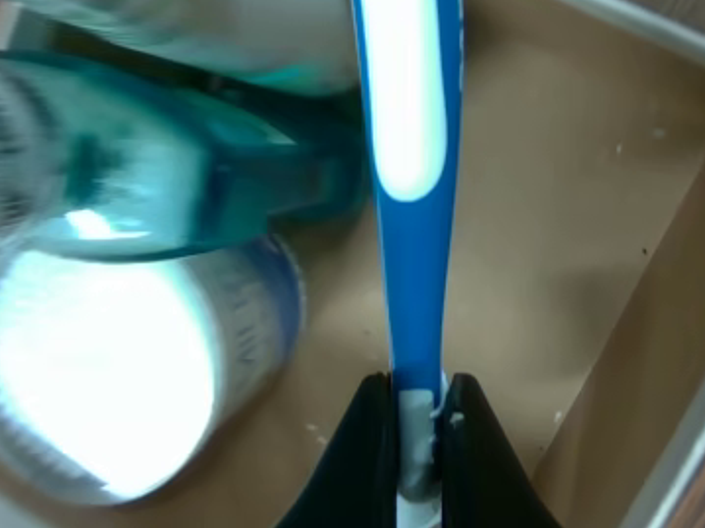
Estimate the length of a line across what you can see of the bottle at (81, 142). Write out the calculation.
Physical span ≈ 3.7 cm
Edge pixels: (81, 59), (81, 258)
Apparent span = 258 - 59 = 199 px
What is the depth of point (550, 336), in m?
0.235
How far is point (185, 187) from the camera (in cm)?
11.5
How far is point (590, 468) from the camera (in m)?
0.196
